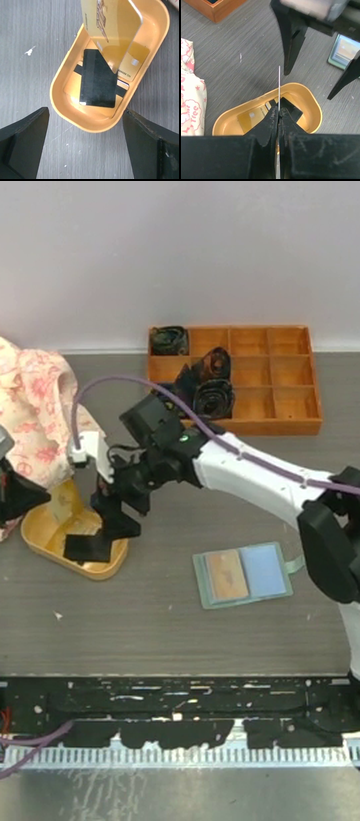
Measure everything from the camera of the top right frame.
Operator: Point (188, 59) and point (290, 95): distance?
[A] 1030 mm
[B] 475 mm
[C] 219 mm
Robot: C
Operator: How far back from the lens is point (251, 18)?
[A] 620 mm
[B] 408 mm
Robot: B
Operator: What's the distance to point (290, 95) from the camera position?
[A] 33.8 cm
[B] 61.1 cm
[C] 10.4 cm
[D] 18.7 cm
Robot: A
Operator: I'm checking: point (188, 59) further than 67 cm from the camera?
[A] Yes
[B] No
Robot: B
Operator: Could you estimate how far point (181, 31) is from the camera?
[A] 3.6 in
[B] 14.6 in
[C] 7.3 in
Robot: B
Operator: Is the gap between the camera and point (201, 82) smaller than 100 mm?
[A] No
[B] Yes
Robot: A
